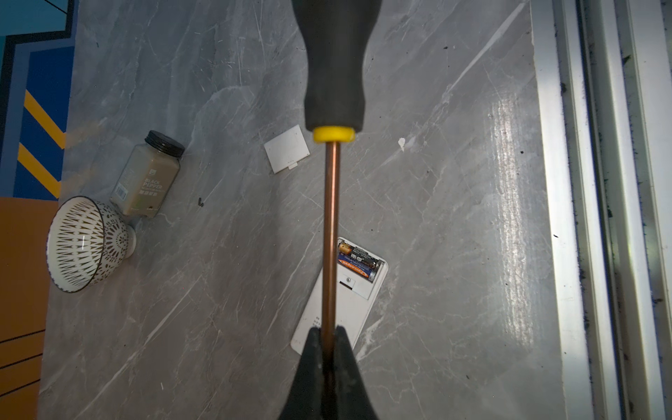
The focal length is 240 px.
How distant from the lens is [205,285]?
0.306 meters

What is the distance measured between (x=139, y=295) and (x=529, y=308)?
0.467 metres

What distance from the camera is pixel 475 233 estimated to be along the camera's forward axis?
0.222 metres

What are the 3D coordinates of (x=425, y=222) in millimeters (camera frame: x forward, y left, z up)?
(235, -98, -15)

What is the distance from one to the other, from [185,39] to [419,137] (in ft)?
1.215

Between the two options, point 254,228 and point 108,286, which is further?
point 108,286

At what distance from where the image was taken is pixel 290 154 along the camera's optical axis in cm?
28.1

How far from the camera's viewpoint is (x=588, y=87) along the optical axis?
214 mm

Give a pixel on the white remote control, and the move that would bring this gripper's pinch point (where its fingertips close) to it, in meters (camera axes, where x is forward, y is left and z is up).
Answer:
(345, 302), offset (0.140, -0.019, -0.039)

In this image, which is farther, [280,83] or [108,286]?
[108,286]

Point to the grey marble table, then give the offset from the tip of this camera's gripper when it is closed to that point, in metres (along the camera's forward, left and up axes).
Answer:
[454,218], offset (0.134, -0.124, 0.040)

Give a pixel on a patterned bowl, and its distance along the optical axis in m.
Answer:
[83, 243], 0.341 m

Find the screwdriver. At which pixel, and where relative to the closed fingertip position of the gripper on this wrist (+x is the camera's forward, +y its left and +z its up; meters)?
(333, 72), offset (-0.028, -0.003, 0.086)

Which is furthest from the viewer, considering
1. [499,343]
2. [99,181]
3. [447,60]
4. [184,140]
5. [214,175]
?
[99,181]

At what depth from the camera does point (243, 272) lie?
29.1 centimetres

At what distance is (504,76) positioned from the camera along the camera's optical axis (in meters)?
0.226

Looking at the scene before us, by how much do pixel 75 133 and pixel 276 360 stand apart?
50.7 centimetres

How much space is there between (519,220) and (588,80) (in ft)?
0.445

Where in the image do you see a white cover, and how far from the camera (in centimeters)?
(287, 149), 28.3 centimeters

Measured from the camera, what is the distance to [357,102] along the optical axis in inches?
2.70

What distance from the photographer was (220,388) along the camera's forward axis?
28.7 cm

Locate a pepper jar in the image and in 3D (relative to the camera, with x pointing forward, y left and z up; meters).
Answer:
(145, 174), at (0.298, 0.230, 0.037)

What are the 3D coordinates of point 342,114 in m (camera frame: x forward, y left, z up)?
(0.067, -0.004, 0.024)
